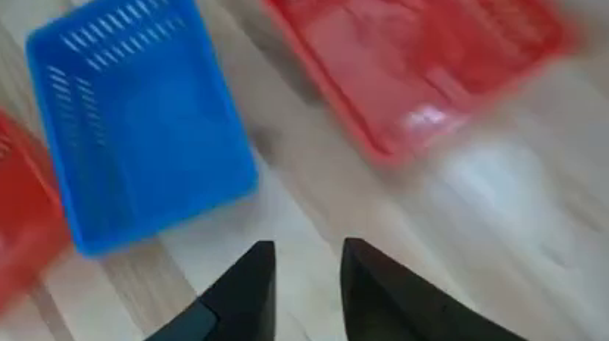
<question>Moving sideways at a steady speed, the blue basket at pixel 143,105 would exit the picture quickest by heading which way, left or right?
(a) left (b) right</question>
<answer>a</answer>
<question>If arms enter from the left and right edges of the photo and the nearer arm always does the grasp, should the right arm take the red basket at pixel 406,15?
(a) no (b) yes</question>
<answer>b</answer>
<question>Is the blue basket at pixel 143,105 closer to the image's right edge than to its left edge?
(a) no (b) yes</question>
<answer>a</answer>
